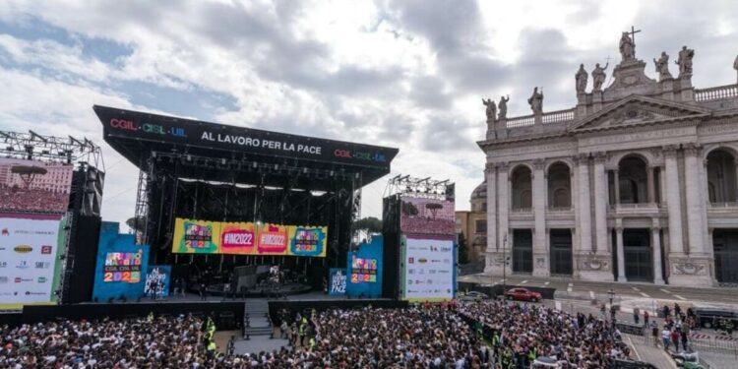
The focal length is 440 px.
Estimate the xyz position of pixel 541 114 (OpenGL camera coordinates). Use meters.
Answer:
(19.09, 7.72, -48.59)

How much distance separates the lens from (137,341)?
54.0ft

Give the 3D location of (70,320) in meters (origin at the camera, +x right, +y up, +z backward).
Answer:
(-15.90, -7.23, -23.41)

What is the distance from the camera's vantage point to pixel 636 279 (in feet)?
141

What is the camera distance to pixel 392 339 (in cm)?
1739

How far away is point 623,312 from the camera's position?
30234 mm

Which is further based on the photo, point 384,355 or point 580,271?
point 580,271

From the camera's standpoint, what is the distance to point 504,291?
37469 millimetres

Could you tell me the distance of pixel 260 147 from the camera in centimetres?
2967

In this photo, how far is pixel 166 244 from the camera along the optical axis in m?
29.3

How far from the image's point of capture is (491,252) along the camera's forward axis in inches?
1939

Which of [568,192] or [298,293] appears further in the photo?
[568,192]

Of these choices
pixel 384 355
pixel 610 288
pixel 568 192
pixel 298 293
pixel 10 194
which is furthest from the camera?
pixel 568 192

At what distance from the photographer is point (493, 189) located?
50375 millimetres

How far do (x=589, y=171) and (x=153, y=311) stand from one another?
4113 centimetres

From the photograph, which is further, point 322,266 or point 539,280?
point 539,280

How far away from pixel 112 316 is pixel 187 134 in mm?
11462

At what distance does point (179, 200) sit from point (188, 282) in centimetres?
727

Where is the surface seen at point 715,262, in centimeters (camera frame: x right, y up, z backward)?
(3238, -726, -4103)

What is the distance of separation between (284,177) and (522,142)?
27527mm

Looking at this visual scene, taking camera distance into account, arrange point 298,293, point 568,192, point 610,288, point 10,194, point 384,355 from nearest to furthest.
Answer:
point 384,355
point 10,194
point 298,293
point 610,288
point 568,192

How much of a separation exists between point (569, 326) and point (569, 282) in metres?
23.8

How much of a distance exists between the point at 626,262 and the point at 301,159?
1354 inches
